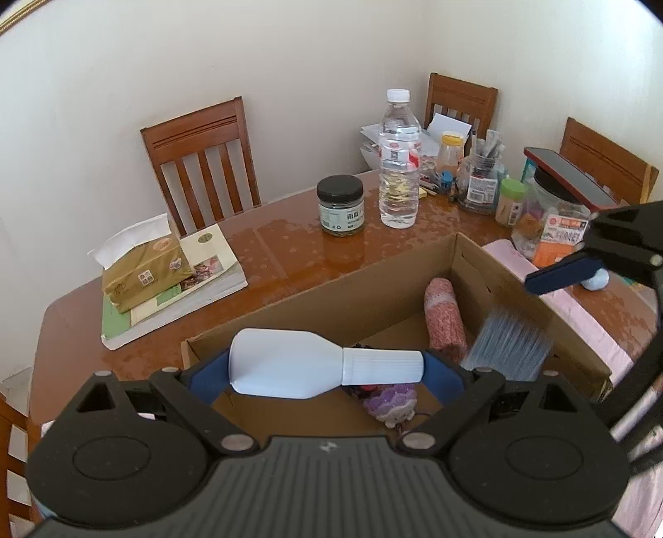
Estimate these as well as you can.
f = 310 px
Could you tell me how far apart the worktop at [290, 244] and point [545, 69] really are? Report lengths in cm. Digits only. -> 109.7
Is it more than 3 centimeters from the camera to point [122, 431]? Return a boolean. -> true
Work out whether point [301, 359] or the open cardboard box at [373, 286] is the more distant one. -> open cardboard box at [373, 286]
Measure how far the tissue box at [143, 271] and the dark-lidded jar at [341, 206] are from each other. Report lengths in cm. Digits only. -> 29.6
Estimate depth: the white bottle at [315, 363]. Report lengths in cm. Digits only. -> 13.3
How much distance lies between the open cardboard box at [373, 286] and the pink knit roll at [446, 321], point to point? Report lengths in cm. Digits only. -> 7.8
